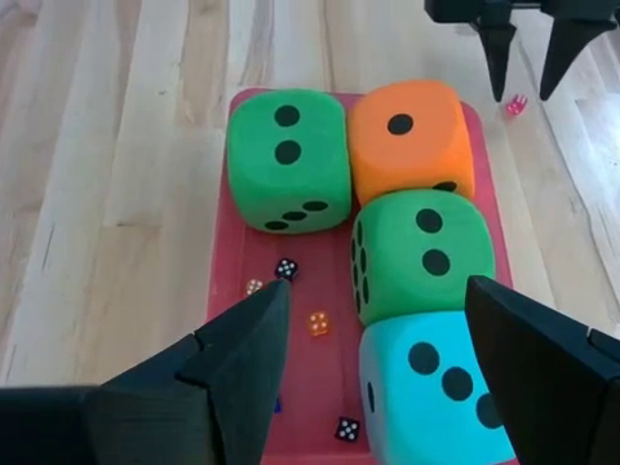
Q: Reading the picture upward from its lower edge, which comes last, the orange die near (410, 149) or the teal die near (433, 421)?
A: the orange die
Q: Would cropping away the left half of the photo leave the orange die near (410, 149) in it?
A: yes
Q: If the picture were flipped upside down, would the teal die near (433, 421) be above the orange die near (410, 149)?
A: yes
